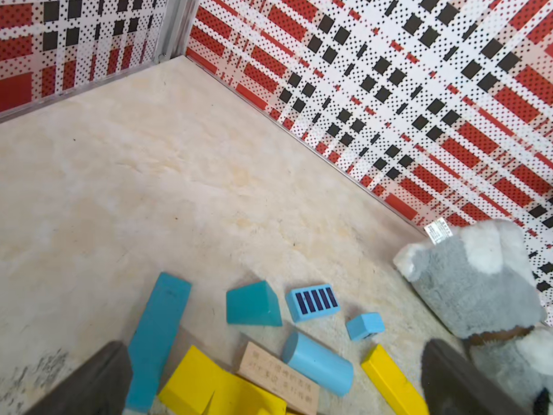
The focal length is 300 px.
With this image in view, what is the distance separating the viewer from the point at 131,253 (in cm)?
27.9

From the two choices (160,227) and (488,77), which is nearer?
(160,227)

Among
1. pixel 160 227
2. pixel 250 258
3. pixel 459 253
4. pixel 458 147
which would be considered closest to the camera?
pixel 160 227

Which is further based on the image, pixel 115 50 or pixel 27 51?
pixel 115 50

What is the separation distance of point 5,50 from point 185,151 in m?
0.203

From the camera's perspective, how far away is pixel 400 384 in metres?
0.327

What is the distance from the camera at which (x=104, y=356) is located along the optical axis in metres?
0.087

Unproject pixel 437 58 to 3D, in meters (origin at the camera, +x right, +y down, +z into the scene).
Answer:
(0.249, -0.216, 0.458)

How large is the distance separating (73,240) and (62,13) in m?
0.255

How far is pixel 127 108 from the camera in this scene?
0.382 metres

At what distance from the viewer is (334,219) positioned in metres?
0.465

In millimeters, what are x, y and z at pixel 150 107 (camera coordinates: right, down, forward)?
(-171, -128, 405)

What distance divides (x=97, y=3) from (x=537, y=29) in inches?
22.85

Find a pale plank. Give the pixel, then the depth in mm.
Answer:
[278,378], 267 mm

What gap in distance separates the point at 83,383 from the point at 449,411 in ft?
0.311

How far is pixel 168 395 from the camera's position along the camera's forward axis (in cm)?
21.8

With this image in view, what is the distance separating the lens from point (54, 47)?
353mm

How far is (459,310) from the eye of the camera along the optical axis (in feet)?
1.280
